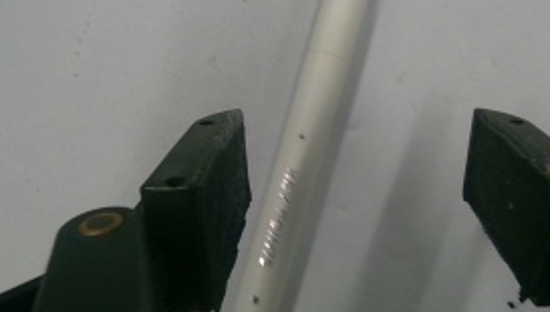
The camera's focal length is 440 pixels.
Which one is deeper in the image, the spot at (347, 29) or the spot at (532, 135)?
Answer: the spot at (347, 29)
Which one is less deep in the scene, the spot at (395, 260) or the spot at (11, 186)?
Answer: the spot at (395, 260)
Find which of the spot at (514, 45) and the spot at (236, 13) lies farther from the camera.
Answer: the spot at (236, 13)
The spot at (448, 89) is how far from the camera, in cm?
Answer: 12.7 cm
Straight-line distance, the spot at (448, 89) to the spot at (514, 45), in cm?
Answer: 2.3 cm
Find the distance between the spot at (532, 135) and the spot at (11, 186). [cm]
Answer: 16.5 cm
